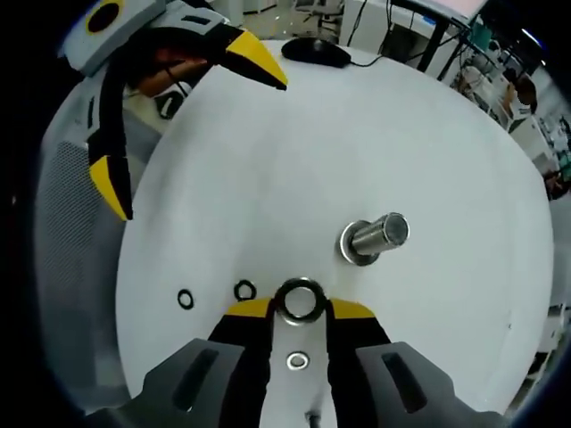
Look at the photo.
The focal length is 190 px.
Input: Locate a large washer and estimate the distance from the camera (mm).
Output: (299, 300), 138 millimetres
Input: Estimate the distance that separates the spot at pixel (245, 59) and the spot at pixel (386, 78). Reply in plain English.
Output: Looks like 258 millimetres.
